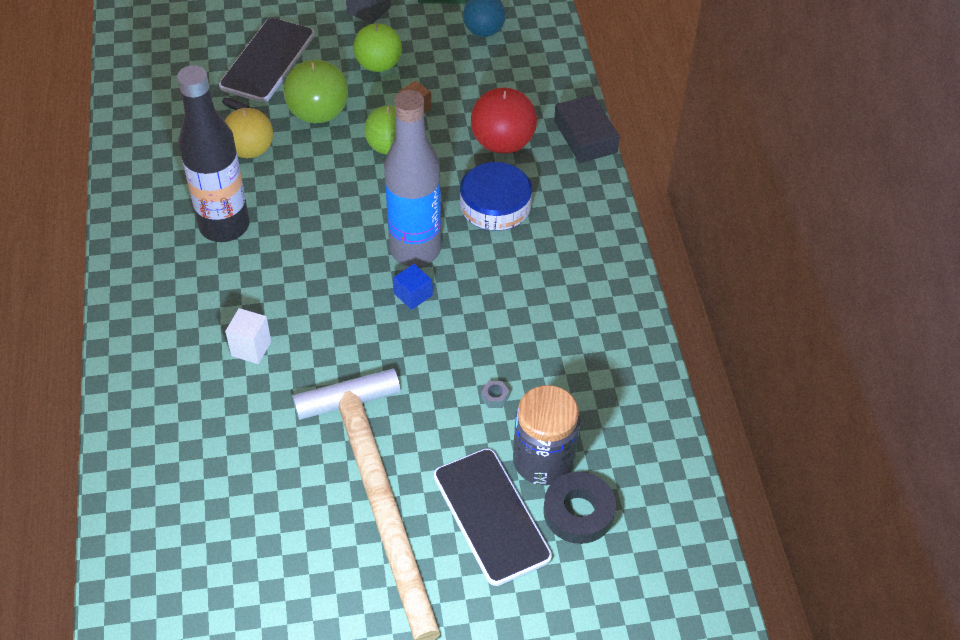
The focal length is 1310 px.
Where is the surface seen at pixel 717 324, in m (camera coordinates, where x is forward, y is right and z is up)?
(2.512, 0.455, -0.009)

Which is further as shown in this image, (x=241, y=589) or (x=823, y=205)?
(x=823, y=205)

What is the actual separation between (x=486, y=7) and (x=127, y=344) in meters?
0.64

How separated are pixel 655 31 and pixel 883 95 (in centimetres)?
148.2

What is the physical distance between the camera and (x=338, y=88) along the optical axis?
1602 millimetres

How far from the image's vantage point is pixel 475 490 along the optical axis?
1320mm

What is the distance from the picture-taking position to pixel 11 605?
2189 millimetres

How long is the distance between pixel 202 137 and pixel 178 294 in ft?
0.62

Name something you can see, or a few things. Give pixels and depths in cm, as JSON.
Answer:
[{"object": "phone", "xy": [267, 60], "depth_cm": 170.1}, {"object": "bottle", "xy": [210, 162], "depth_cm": 142.0}]

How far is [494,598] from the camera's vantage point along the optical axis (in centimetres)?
125.8

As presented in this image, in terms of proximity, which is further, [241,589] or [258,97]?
[258,97]

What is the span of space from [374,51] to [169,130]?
10.82 inches

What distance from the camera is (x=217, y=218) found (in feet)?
4.89

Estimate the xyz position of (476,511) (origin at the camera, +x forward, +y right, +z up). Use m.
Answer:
(1.306, -0.003, -0.191)

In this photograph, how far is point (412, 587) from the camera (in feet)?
4.06

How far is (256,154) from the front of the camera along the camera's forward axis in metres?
1.58

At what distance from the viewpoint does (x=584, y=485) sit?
131.3cm

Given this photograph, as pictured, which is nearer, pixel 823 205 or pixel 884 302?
pixel 884 302
